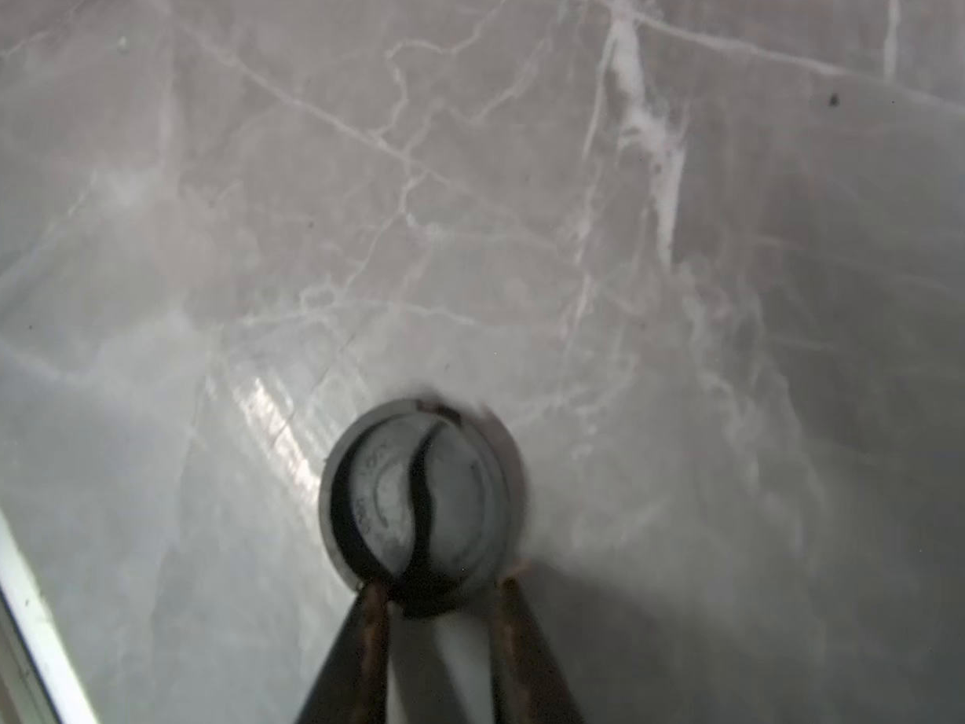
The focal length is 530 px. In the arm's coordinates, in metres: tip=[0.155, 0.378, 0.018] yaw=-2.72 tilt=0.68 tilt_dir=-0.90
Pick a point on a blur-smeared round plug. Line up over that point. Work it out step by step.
Blur-smeared round plug: pixel (461, 493)
Spot straight below the gripper: (446, 605)
Offset right in the picture ≈ 0.003 m
Offset up in the picture ≈ 0.018 m
Picture right, in the arm's axes = (cos(yaw), sin(yaw)) = (cos(-2.72), sin(-2.72)) = (-0.912, -0.409)
Picture up, in the arm's axes = (-sin(yaw), cos(yaw)) = (0.409, -0.912)
Move = offset right × picture right + offset up × picture up = 0.003 × (-0.912, -0.409) + 0.018 × (0.409, -0.912) = (0.005, -0.018) m
Target = tip + move = (0.155, 0.378) + (0.005, -0.018) = (0.160, 0.360) m
Length of the move = √(0.005² + (-0.018)²) = 0.019 m
Lined up to begin with (within 0.02 m)? 0.019 < 0.02, so yes
